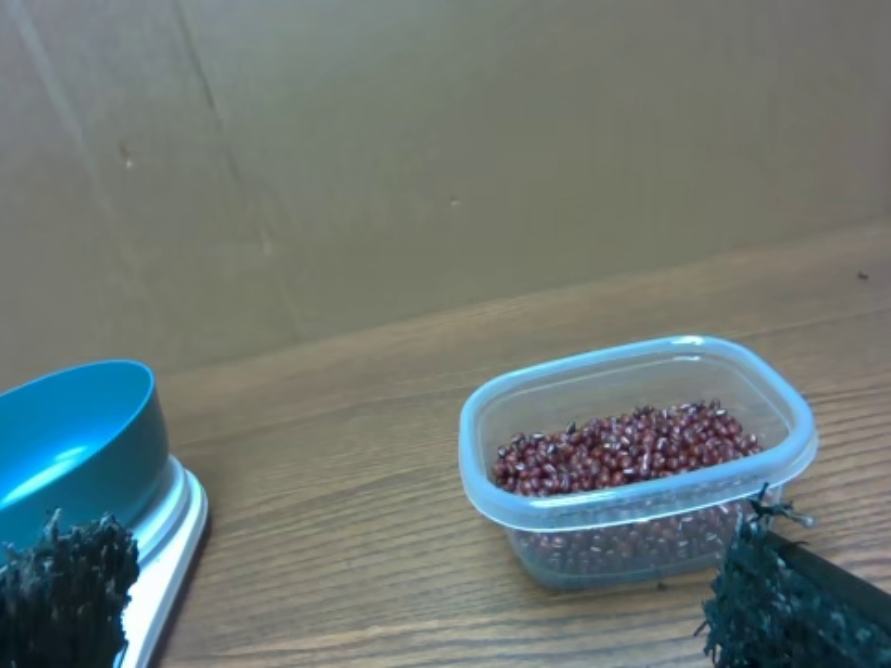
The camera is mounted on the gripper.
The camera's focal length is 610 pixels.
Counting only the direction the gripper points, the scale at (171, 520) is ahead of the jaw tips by 8.4 inches.
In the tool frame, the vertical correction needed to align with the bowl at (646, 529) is 4.6 inches down.
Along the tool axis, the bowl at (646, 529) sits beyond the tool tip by 5.1 inches.
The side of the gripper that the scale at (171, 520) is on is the left.
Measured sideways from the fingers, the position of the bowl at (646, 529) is 3.6 inches to the right.
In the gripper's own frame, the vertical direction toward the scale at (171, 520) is down.
